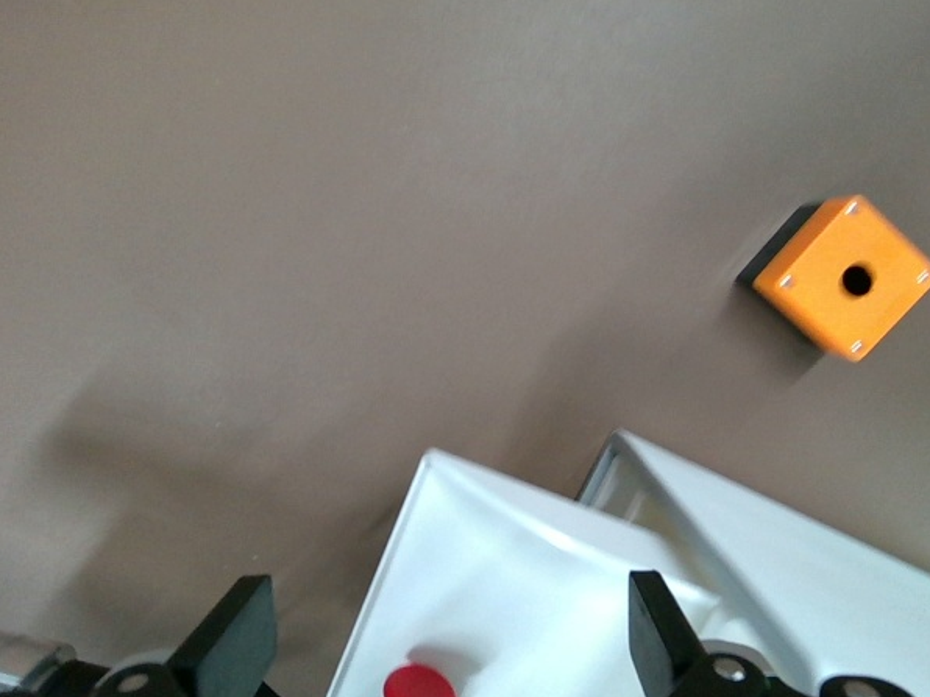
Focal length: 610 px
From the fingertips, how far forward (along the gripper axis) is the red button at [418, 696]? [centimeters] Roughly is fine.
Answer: 15 centimeters.
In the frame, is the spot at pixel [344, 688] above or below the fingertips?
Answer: Below.
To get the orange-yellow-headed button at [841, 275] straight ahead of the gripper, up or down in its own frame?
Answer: Up.
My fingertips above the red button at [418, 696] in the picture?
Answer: Yes.
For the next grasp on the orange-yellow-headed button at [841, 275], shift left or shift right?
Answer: Right.
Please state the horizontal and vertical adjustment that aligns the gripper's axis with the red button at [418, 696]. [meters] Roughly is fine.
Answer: Left: 0.03 meters, then down: 0.14 meters.
